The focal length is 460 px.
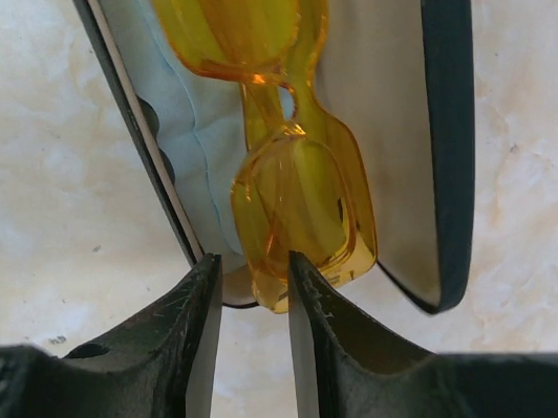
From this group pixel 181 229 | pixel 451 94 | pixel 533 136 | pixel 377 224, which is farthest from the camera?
pixel 533 136

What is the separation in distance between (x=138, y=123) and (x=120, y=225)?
0.039 meters

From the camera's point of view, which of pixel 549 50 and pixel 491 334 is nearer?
pixel 549 50

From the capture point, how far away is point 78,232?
0.531 feet

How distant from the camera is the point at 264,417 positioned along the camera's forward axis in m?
0.229

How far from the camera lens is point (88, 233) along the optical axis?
0.535 ft

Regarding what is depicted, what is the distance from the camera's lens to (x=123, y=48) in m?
0.140

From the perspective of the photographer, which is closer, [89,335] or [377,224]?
[377,224]

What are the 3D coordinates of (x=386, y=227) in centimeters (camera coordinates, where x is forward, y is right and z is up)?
(14.5, 3.4, -0.6)

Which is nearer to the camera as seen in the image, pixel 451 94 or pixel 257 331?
pixel 451 94

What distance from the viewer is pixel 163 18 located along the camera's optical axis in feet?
0.431

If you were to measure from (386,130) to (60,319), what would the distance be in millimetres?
141

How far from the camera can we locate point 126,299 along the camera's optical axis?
179 mm

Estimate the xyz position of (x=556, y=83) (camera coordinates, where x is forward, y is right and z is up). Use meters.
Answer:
(0.189, 0.115, 0.052)

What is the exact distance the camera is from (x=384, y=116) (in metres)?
0.124

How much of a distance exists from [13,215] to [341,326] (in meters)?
0.124

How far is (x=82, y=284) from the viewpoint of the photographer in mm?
171

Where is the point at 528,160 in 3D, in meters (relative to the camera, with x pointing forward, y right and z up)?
(0.203, 0.110, 0.021)

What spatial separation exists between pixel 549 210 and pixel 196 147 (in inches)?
6.73

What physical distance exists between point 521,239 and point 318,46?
0.151 m

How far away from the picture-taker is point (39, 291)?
168mm

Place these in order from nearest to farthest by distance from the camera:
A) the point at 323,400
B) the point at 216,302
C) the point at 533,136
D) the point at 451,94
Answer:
the point at 323,400
the point at 451,94
the point at 216,302
the point at 533,136

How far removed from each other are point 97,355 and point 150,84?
0.330ft
